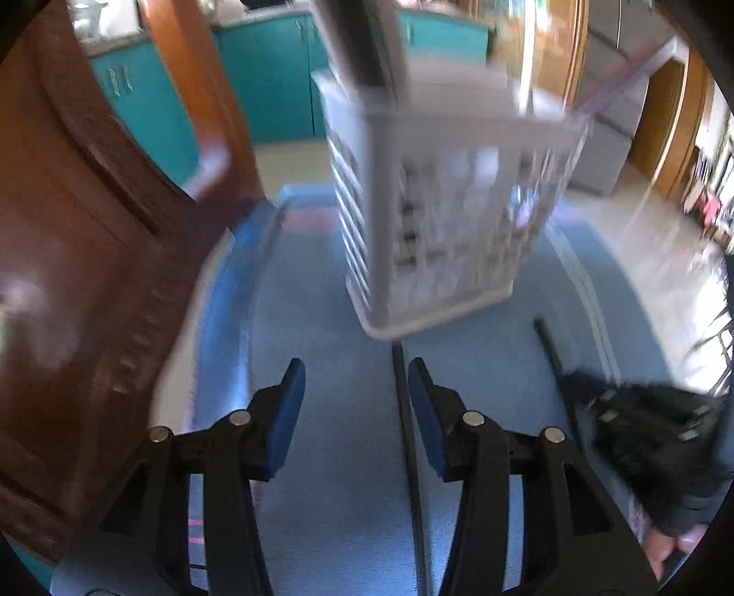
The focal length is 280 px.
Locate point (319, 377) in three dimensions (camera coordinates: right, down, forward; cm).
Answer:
(-2.2, 5.0, 17.0)

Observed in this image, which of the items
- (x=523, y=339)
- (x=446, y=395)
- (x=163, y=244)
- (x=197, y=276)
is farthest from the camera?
(x=523, y=339)

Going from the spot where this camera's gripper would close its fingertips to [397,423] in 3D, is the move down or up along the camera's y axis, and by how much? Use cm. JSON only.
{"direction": "down", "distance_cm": 4.1}

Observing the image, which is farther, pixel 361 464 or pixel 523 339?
pixel 523 339

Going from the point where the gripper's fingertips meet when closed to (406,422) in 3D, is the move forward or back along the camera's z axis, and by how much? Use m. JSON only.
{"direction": "forward", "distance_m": 0.023}

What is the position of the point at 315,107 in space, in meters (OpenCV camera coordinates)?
(-0.179, -0.845, 1.045)

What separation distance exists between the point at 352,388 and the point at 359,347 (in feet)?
0.10

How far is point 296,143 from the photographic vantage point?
3.881ft

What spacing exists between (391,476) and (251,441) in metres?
0.10

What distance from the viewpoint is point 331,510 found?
0.12 m

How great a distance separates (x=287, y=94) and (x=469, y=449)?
1342 millimetres

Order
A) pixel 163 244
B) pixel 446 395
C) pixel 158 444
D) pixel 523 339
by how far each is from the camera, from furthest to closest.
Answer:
pixel 523 339
pixel 163 244
pixel 446 395
pixel 158 444

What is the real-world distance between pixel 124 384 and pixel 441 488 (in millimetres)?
168

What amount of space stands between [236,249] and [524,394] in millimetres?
239

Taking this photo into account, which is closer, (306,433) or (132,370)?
(132,370)

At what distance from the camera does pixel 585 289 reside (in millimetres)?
202

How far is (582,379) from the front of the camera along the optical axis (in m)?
0.14

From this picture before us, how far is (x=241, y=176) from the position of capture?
0.587 feet

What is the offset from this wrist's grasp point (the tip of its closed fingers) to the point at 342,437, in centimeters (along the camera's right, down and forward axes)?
(-0.7, 4.7, 1.8)

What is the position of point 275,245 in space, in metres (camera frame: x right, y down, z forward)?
(-0.067, -0.043, 0.226)

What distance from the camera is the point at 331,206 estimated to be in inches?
10.28

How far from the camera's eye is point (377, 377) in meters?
0.17

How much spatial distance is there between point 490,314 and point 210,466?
0.656ft

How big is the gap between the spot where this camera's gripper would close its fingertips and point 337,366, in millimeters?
47

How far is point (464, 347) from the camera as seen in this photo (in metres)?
0.18

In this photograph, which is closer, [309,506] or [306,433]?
[309,506]

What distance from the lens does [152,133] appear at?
537 millimetres
